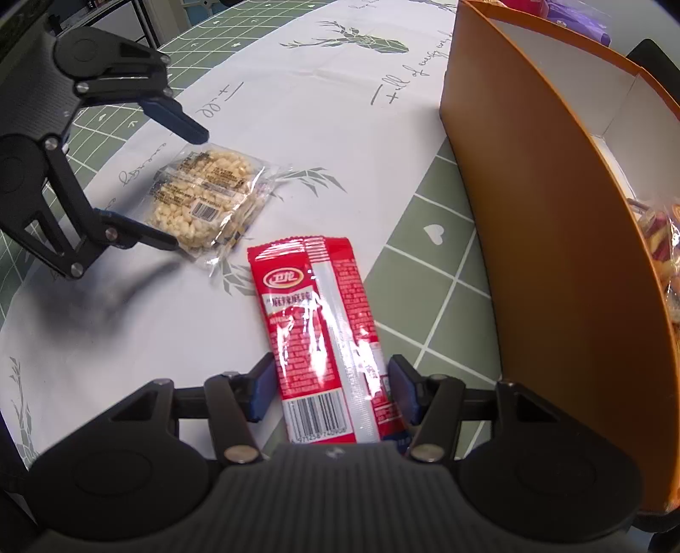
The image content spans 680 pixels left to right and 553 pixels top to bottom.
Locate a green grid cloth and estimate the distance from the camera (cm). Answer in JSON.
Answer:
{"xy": [429, 272], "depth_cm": 18.4}

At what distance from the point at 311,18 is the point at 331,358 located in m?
0.491

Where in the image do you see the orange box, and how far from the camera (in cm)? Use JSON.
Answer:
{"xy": [553, 221], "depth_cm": 10.8}

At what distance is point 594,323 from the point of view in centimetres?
8.3

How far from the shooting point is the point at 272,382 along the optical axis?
0.403 ft

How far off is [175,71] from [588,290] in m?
0.483

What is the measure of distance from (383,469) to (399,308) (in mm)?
131

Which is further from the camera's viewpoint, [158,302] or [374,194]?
[374,194]

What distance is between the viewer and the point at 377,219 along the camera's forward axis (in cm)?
20.0

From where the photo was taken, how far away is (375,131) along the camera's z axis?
0.235m

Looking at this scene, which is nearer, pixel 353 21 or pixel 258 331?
pixel 258 331

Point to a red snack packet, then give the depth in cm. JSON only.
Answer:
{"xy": [319, 336], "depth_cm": 14.0}

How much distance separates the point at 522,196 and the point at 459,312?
7.5 cm

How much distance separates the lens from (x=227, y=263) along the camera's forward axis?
193 millimetres

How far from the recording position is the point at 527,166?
0.399 ft

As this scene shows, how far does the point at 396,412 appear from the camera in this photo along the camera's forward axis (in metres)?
0.130

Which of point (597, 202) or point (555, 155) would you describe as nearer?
point (597, 202)

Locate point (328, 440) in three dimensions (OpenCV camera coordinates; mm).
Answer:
(-3, 64, 122)

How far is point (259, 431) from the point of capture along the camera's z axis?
0.152m

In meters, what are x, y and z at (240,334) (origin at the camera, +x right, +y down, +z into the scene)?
(-0.054, 0.028, 0.174)
